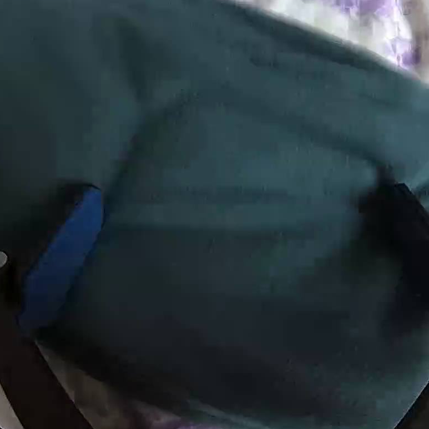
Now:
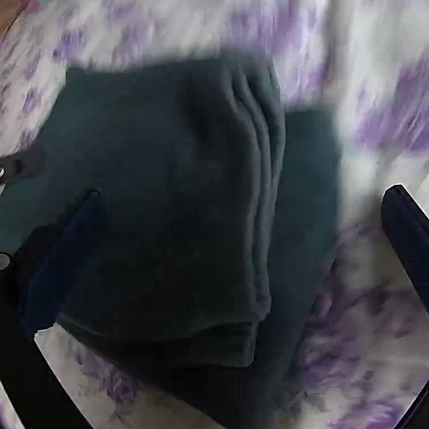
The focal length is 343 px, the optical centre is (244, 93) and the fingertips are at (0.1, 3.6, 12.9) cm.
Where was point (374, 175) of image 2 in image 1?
out of view
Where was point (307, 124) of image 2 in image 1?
out of view
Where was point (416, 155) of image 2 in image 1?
out of view
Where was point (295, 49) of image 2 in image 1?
[390, 23]
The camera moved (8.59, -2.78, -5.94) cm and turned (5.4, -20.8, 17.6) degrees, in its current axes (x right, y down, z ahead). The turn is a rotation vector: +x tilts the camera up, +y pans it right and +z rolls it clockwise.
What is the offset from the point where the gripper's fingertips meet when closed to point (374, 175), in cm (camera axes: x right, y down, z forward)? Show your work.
In image 1: out of view, so can't triangulate
Depth by eye ≈ 12.6 cm
Right of the camera ≈ 5.2 cm
Down from the camera ≈ 3.2 cm
Offset = (right, down, depth) − fingertips = (5.2, 3.2, 12.6) − (0.1, 3.6, 12.9) = (5.1, -0.4, -0.3) cm
Between the fingers? no
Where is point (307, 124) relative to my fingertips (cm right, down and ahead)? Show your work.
In image 1: out of view, so can't triangulate
Depth by eye ≈ 14.5 cm
Right of the camera = (x − centre x) × depth / focal length = (307 − 244) × 14.5 / 343 = 2.7 cm
Down from the camera = (y − centre y) × depth / focal length = (124 − 93) × 14.5 / 343 = 1.3 cm
Offset = (right, down, depth) − fingertips = (2.7, 1.3, 14.5) − (0.1, 3.6, 12.9) = (2.6, -2.3, 1.6) cm
Between the fingers? no
